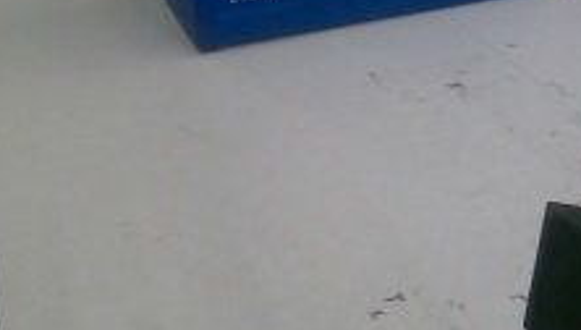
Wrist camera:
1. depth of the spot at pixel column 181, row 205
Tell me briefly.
Somewhere near 21.4 cm.
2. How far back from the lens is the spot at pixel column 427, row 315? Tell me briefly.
17.5 cm.
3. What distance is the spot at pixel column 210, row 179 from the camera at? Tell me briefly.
Somewhere near 22.2 cm.
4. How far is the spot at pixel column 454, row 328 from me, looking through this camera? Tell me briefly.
The depth is 17.2 cm.
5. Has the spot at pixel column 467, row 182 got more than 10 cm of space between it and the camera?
yes
